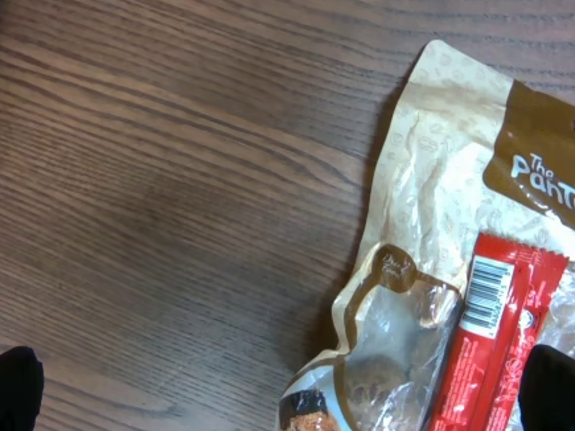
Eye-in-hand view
Say the depth of point (136, 132). Report lengths in inches. Tell me briefly.
It's 8.7 inches away.
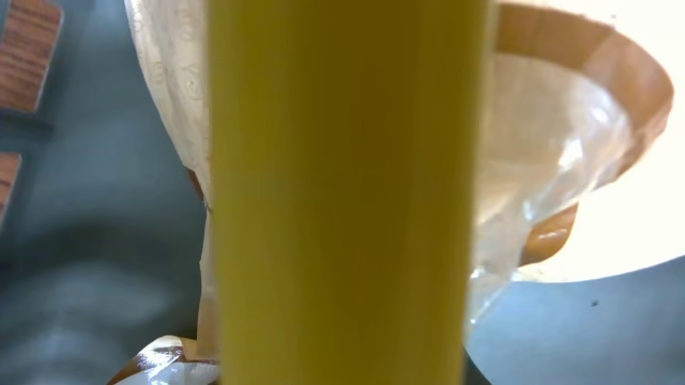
Say the depth of point (653, 285). Report lengths in inches. Tell me briefly.
It's 4.8 inches away.
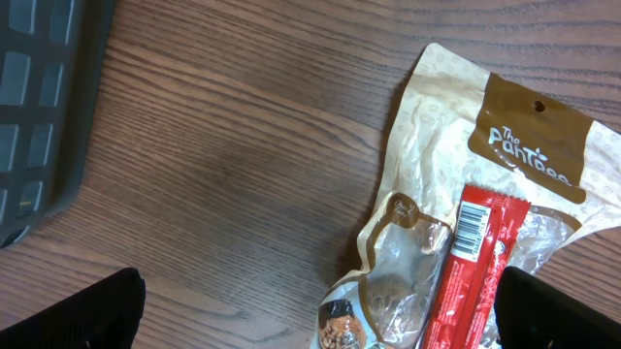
Say the depth of point (309, 235). Report lengths in inches. Tell me briefly.
It's 9.0 inches away.
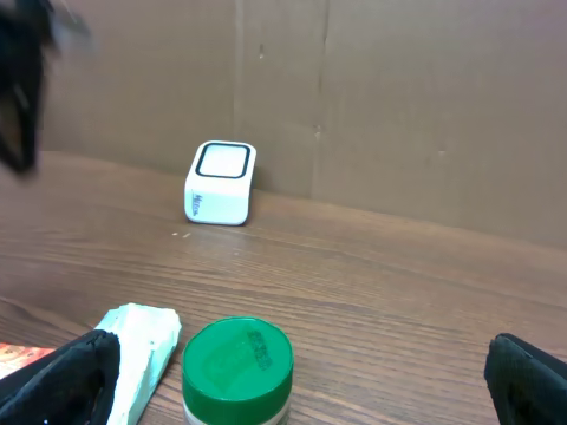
Say the depth of point (7, 218). Report lengths in inches. Tell me briefly.
It's 21.0 inches away.
